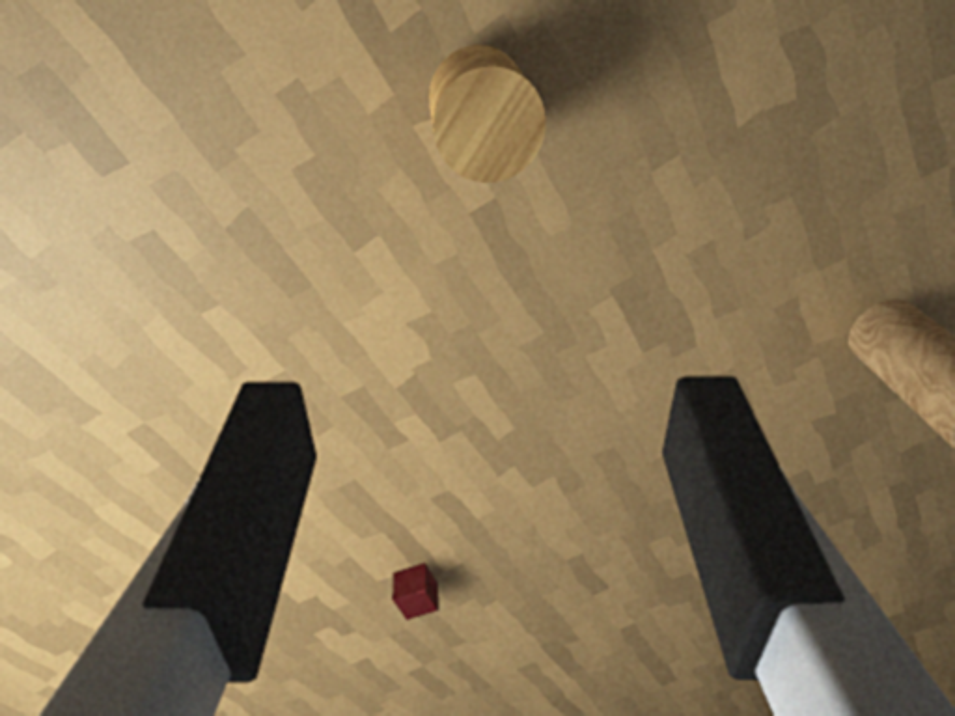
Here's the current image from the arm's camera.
Question: left or right to line up w/ the cube?
Answer: Left, no doubt.

Question: left or right to line up w/ the cylinder seen at <911, 360>?
Answer: Right, no doubt.

Question: left or right to line up w/ the spot at <396, 569>?
Answer: Left, no doubt.

Question: left or right to line up w/ the spot at <319, 79>?
Answer: Left, no doubt.

Question: left or right to line up w/ the spot at <569, 364>?
Answer: Right, no doubt.

Question: What's the fingertip-to-target distance if the target is the cylinder seen at <485, 114>, in cm?
Answer: About 13.3 centimetres from the cylinder seen at <485, 114>.

Question: Given the gripper's current pointing direction, how far ahead of the fingertips is the spot at <319, 79>, in cm?
Answer: About 17.2 centimetres, forward only.

Question: Along the approach vector, what's the offset from the TCP to the cylinder seen at <911, 360>, in cm?
Answer: 14.6 centimetres forward.

